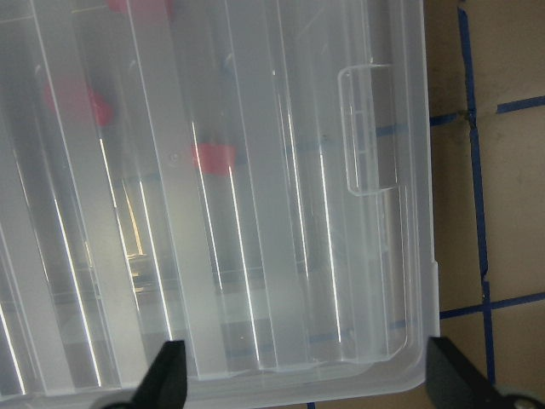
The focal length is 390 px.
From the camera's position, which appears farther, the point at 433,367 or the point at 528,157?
the point at 528,157

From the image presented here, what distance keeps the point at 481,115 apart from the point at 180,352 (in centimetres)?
42.8

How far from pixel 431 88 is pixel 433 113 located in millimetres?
28

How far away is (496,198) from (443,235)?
0.074 metres

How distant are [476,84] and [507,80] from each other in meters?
0.035

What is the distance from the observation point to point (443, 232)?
46.7 cm

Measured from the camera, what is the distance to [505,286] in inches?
19.07

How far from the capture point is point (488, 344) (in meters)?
0.500

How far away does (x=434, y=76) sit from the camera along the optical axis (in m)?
0.430

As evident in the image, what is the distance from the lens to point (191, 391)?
0.369 meters

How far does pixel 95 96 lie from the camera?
1.216 feet

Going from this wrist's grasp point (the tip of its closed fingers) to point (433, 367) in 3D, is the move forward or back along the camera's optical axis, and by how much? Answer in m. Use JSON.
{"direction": "back", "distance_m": 0.021}

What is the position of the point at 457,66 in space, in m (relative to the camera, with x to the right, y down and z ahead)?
(0.196, -0.148, 0.428)

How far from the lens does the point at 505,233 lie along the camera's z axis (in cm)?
47.0

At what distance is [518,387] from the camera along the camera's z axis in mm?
516

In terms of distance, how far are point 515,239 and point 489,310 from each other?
9.5 cm

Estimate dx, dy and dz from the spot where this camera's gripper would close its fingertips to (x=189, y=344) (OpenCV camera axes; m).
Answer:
(-0.099, 0.083, 0.233)

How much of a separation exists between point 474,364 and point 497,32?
40.1 cm

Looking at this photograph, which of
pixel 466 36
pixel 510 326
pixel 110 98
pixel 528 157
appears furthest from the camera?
pixel 510 326

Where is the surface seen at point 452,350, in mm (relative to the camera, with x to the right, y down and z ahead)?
(59, 50, 133)

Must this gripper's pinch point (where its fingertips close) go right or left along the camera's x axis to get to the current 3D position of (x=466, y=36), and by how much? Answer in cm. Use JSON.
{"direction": "right", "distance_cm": 19.2}

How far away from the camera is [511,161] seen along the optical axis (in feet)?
1.483

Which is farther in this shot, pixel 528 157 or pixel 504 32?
pixel 528 157

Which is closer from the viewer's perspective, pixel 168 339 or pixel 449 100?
pixel 168 339

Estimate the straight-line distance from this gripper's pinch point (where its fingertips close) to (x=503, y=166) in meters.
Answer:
0.398

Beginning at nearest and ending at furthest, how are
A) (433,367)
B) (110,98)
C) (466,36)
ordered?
1. (433,367)
2. (110,98)
3. (466,36)

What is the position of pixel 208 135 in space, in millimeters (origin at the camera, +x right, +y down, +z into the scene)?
(-67, -64, 379)
